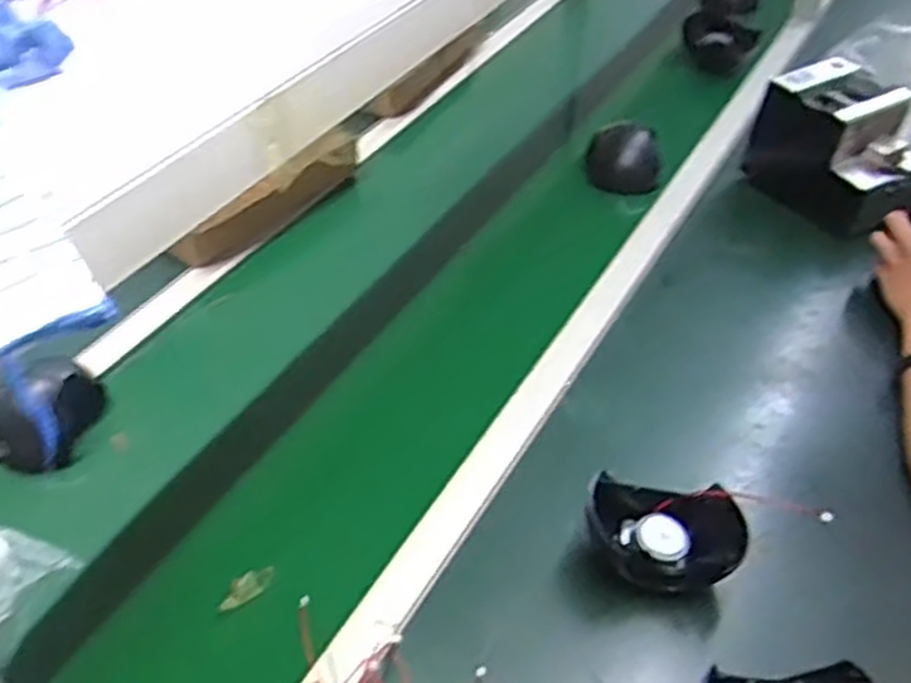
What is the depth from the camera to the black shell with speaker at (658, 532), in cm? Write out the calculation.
Edges: (590, 532), (748, 532)
Actual size parallel to the image plane: about 13.5 cm
Size in pixels = 748 - 590 = 158 px
Focal length: about 900 px
Distance = focal length * actual size / size in pixels = 900 * 13.5 / 158 = 76.9 cm
